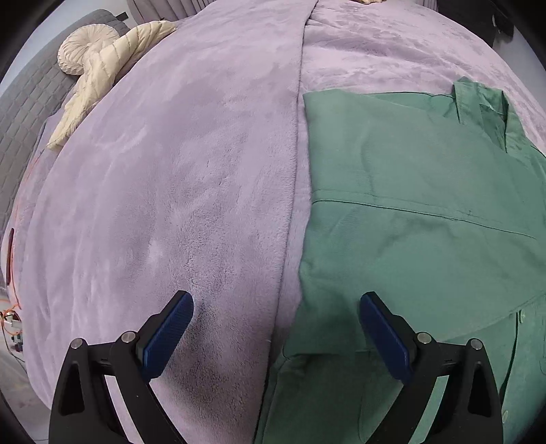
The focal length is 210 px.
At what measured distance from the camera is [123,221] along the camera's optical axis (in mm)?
145

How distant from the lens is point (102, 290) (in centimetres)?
12.9

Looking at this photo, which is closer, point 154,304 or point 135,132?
point 154,304

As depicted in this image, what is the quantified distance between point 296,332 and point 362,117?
16.4cm

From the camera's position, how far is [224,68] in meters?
0.185

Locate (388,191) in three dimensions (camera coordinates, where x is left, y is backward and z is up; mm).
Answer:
(-73, -120, 27)

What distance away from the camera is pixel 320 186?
0.127 m

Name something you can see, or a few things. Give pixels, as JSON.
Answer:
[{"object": "cream jacket", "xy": [102, 68]}, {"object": "round cushion", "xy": [82, 48]}]

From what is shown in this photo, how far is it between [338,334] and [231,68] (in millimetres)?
270

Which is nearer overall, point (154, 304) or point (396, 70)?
point (154, 304)

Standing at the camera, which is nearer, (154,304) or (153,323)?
(153,323)

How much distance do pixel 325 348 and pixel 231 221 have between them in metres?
0.095

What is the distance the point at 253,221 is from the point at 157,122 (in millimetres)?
158

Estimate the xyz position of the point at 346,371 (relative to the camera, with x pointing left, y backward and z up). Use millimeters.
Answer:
(-41, -95, -78)

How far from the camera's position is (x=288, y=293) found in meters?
0.117

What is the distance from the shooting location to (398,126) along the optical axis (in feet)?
0.448

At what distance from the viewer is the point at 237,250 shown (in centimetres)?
12.5

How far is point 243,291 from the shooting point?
11.7cm
